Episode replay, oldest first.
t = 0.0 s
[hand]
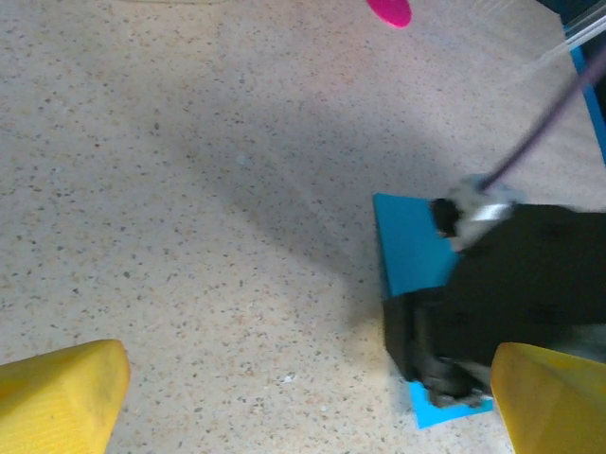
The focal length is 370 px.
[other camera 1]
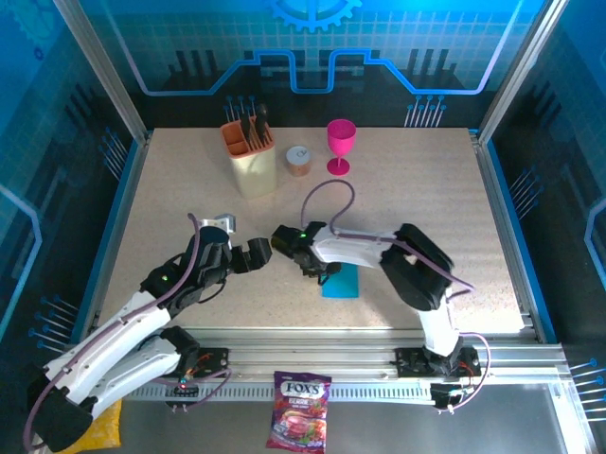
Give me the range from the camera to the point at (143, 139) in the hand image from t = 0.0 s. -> 251mm
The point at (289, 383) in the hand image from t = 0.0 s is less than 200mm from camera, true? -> nope
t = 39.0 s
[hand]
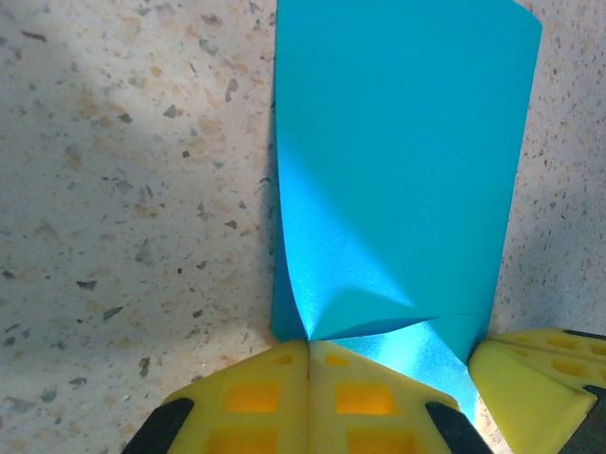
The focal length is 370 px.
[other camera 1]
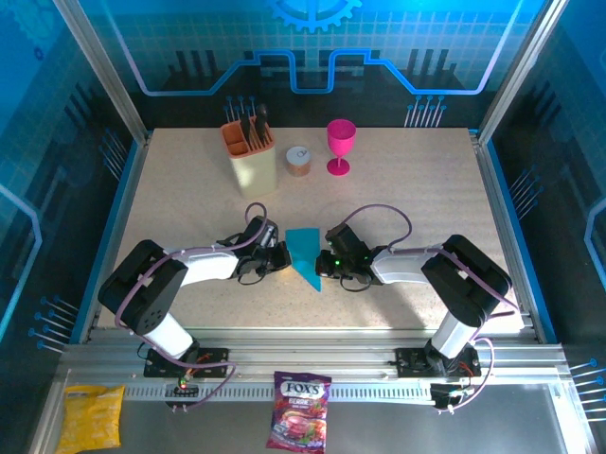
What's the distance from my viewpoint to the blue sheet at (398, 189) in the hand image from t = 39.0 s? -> 108mm
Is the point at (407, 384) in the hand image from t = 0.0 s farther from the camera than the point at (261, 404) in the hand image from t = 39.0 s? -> yep
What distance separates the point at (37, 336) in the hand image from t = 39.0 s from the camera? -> 68mm
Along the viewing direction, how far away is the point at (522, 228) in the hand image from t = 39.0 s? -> 149mm
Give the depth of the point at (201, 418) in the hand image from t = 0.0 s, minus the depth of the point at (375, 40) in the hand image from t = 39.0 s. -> 126mm
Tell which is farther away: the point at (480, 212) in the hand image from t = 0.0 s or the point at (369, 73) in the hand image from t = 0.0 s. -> the point at (369, 73) in the hand image from t = 0.0 s
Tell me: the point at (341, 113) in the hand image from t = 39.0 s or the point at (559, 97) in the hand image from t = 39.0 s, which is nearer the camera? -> the point at (341, 113) in the hand image from t = 39.0 s
